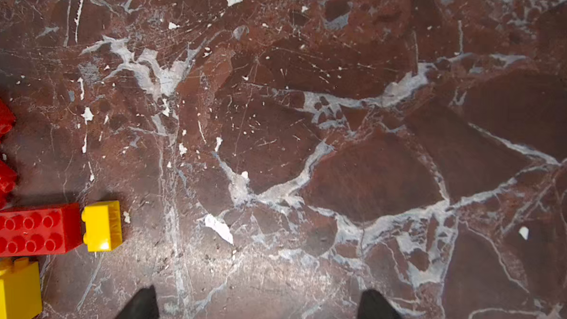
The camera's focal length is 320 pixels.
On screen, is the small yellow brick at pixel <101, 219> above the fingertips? yes
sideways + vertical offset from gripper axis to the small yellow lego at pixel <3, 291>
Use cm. left by 18.0; down by 12.2
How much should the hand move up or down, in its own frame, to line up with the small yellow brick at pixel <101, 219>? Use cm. down by 8.2
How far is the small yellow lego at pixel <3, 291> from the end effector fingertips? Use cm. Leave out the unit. 23.8
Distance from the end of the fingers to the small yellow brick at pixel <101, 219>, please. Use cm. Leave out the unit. 18.3
